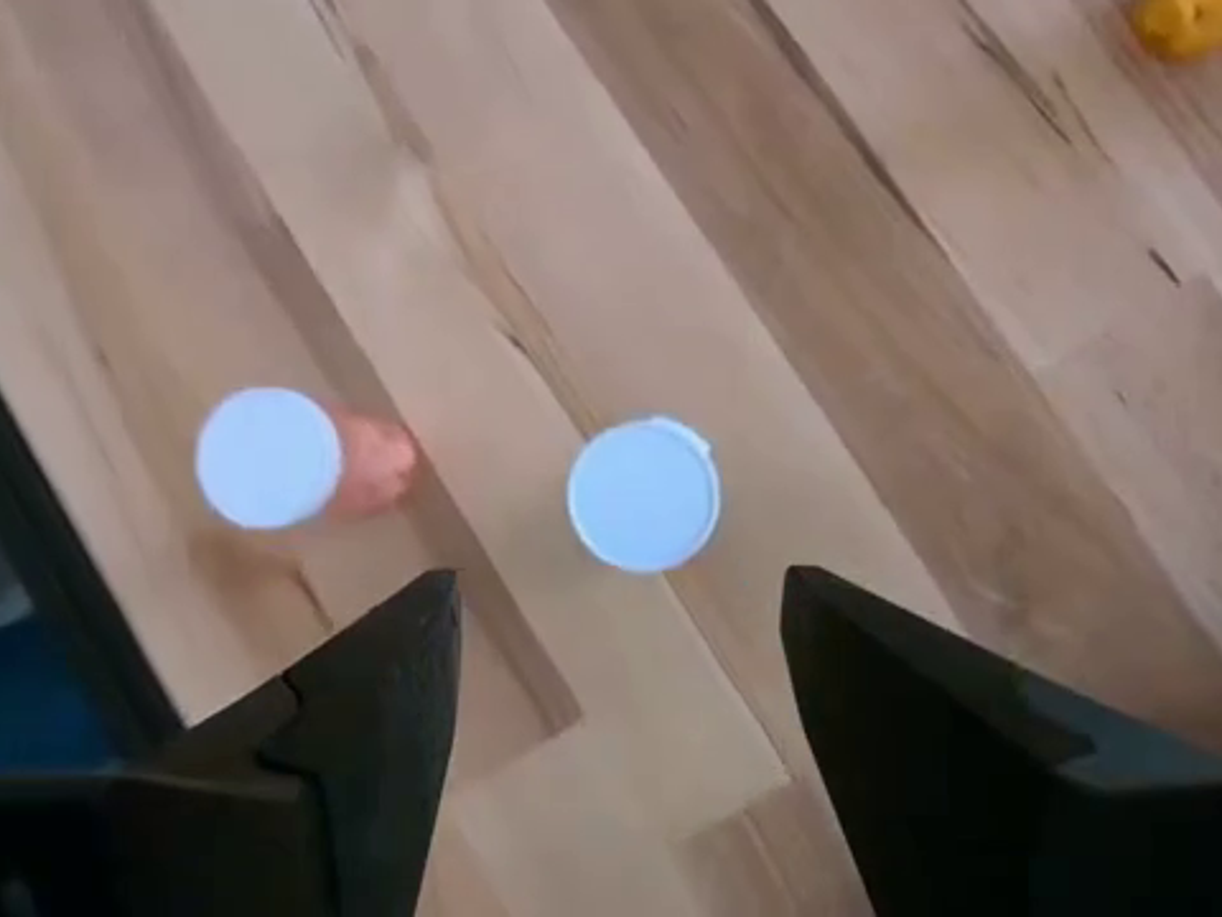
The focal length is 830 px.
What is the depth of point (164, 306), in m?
0.23
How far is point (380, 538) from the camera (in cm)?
21.6
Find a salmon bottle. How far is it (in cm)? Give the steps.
Position in the image: (299, 459)
Edge pixels: (306, 396), (306, 520)
Apparent size = 520 - 396 = 124 px
True size ≈ 2.3 cm
Depth = focal length * true size / apparent size = 830 * 2.3 / 124 = 15.4 cm
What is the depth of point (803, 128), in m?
0.20
